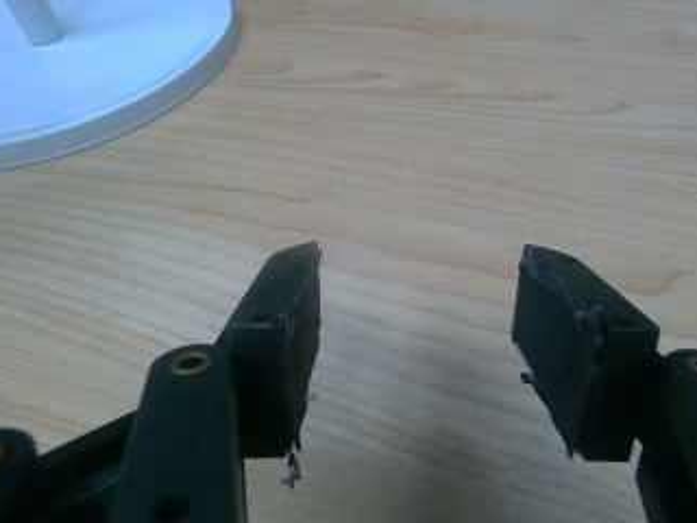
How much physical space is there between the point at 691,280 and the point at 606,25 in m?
0.177

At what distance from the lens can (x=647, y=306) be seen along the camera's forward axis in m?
0.143

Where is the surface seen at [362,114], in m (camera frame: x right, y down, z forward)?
(0.007, -0.068, 0.219)

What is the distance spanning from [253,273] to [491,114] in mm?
129

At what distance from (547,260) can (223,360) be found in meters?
0.063

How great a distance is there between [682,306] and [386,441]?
0.102 meters

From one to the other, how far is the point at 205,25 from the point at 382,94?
11.5cm

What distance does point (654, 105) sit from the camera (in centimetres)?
20.7

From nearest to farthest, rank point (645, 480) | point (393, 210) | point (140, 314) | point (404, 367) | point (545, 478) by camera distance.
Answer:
point (645, 480) < point (545, 478) < point (404, 367) < point (140, 314) < point (393, 210)

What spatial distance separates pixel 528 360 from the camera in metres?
0.093

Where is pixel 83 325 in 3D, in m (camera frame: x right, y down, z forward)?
(-0.086, 0.021, 0.158)

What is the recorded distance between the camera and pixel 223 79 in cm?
24.8

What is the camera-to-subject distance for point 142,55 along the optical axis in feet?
0.822

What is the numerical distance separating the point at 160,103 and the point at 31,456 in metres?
0.204

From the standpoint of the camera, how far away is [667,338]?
0.446ft

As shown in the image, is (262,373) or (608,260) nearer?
(262,373)

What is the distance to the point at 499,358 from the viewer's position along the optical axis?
5.41 inches

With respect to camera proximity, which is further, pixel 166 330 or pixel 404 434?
pixel 166 330

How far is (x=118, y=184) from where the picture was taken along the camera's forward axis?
20.2 cm

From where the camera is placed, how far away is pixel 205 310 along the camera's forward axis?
15.8cm

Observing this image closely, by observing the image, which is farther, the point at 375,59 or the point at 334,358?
the point at 375,59

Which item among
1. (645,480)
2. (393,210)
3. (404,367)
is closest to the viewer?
(645,480)

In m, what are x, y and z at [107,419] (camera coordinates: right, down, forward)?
(-0.068, 0.045, 0.136)
